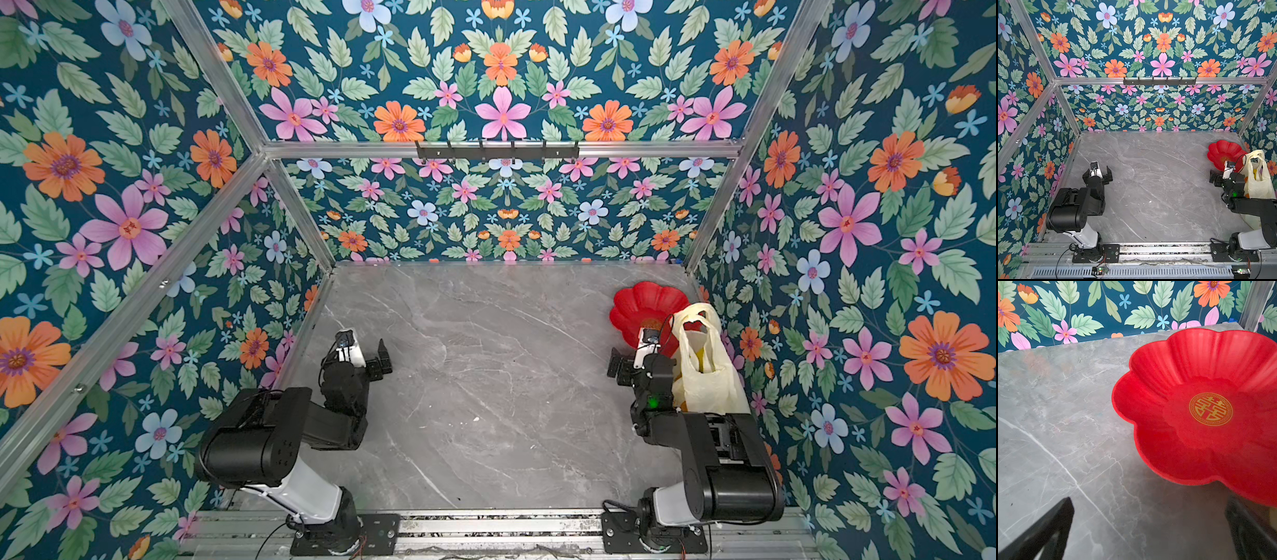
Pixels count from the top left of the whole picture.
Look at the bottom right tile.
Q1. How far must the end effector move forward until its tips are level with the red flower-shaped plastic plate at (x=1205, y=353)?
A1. roughly 0.212 meters

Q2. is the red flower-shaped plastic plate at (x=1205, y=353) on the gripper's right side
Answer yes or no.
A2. yes

